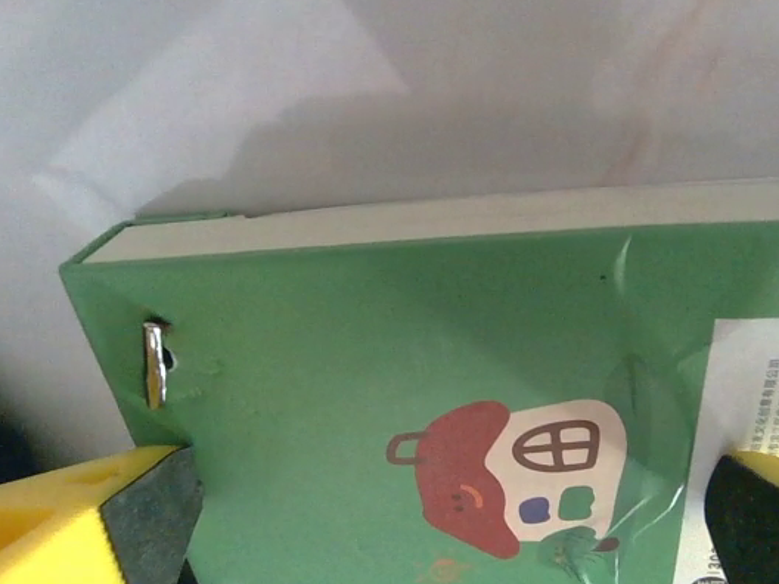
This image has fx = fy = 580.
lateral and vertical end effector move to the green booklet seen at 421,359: 0.005 metres to the left / 0.024 metres up.
